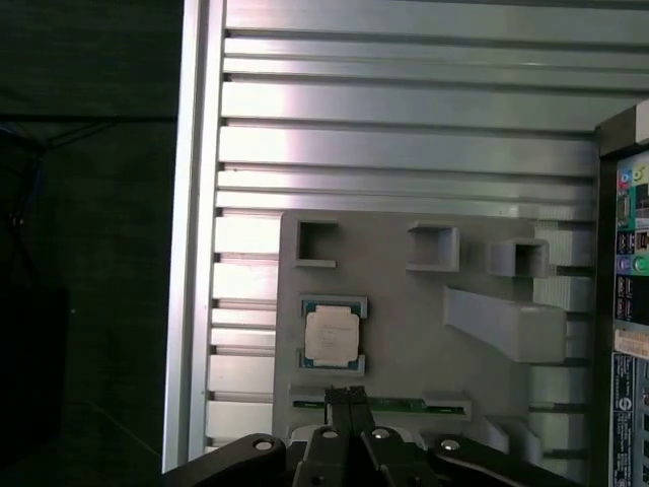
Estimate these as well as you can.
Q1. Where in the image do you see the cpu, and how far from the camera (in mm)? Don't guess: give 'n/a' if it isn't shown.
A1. <332, 336>, 328mm

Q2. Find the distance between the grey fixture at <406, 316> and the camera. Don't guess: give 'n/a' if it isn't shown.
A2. ~341mm

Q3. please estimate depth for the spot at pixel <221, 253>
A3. ~353mm

